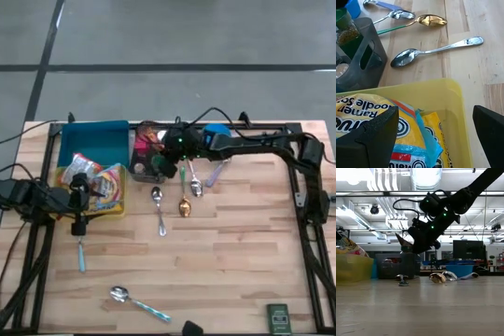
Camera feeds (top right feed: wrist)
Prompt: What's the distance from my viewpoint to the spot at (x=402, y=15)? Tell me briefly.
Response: That's 0.369 meters.

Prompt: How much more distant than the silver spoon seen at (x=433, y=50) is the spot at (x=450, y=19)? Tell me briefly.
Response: It's 0.047 meters farther away.

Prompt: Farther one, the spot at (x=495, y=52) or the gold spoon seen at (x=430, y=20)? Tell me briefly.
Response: The gold spoon seen at (x=430, y=20), it's more distant.

